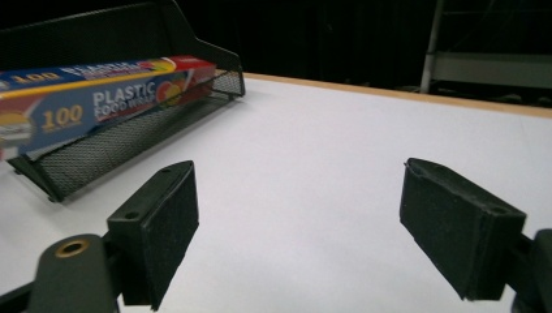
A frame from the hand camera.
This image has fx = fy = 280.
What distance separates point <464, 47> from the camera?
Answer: 157.6 cm
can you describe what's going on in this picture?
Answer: a black open gripper is hovering over a white tabletop with a light brown edge. on the left there's a black mesh holder with a colorful box of plastic food wrap in it. the background behind the table is mostly dark.
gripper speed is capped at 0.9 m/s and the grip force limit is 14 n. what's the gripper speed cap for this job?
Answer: the gripper speed is capped at 0.9 m/s.
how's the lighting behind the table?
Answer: very dark
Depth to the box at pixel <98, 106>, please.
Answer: 29.5 cm
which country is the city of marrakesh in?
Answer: marrakesh is in morocco.
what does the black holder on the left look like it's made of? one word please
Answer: metal
